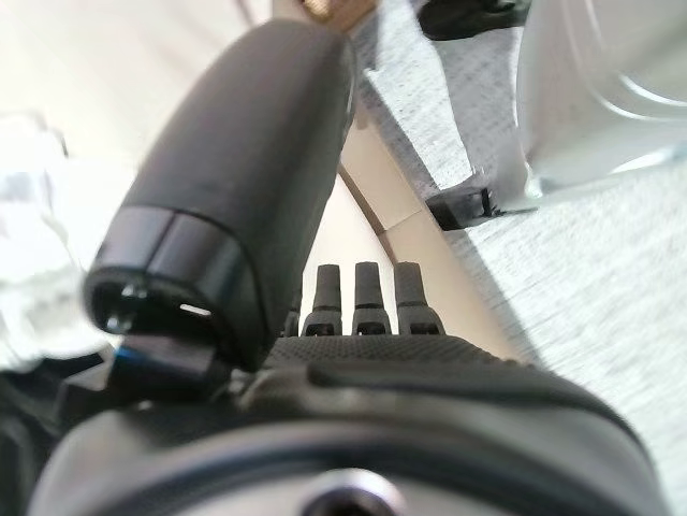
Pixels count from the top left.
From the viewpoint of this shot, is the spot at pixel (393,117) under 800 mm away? Yes
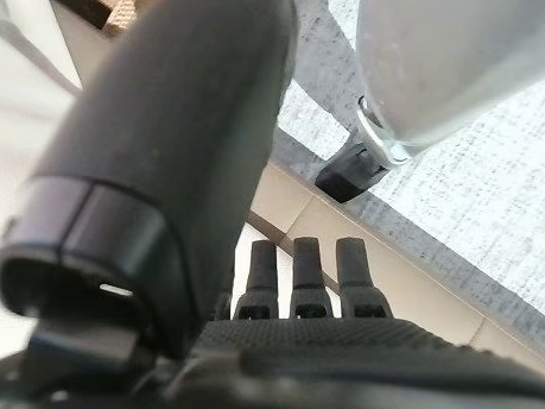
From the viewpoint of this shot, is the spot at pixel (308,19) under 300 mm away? No
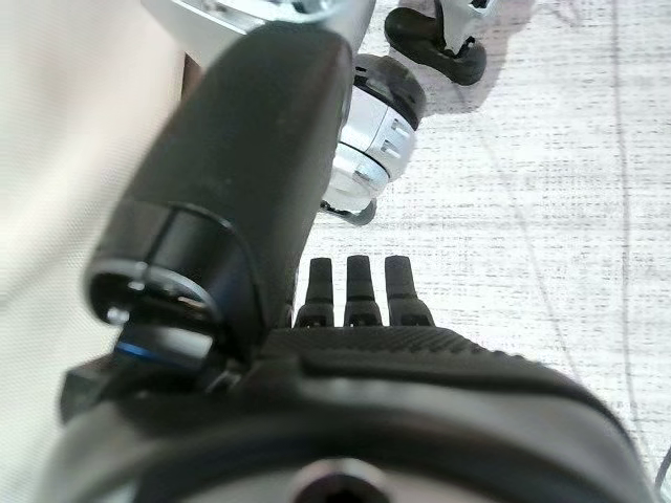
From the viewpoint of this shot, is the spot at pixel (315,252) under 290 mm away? No
